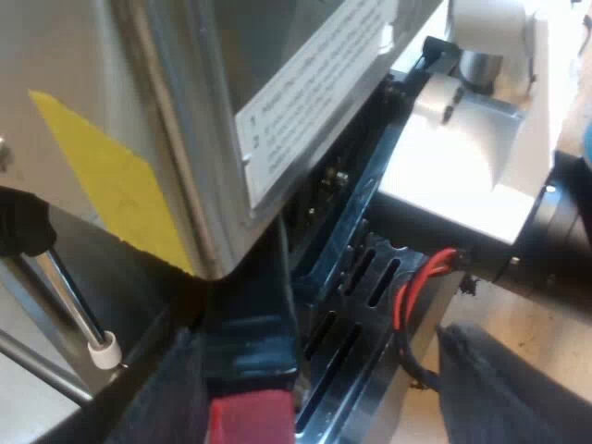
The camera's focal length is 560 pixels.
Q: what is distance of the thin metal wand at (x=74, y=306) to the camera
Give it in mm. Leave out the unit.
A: 237
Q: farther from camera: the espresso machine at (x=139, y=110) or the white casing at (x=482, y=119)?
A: white casing
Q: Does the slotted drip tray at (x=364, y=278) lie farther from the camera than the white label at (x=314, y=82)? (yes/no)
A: Yes
